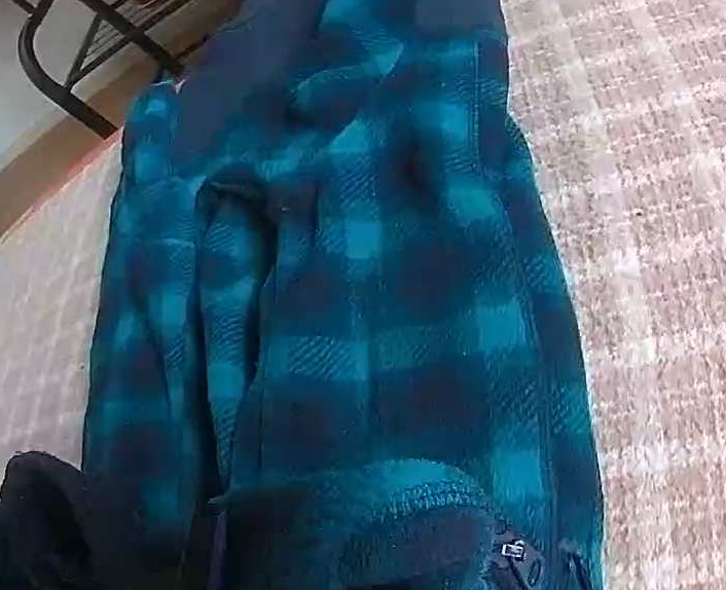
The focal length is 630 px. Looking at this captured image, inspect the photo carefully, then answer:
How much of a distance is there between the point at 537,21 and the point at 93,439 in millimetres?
324

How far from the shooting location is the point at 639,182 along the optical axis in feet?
0.765

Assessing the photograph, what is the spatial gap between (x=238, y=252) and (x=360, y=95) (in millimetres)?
93

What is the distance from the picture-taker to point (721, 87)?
0.232 metres

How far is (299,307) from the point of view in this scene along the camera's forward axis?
0.783 feet

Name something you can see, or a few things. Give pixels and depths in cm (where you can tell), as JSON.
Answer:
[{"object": "jacket", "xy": [360, 303], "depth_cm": 23.4}, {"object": "zip", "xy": [515, 554]}]

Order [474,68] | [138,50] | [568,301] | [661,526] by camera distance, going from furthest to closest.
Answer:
[138,50]
[474,68]
[568,301]
[661,526]

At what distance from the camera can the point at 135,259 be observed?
1.048ft

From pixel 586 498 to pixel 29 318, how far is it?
499mm

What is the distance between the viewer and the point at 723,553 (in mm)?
157

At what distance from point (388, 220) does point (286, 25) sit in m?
0.245

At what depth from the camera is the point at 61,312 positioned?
47.1 centimetres

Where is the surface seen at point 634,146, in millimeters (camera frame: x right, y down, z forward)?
(114, -63, 242)

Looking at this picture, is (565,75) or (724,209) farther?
(565,75)

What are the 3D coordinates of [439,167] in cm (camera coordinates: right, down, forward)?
(3.0, -4.9, 23.9)

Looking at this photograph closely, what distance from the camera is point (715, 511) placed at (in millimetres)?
165

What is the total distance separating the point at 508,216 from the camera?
0.745 ft

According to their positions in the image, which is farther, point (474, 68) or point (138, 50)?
point (138, 50)
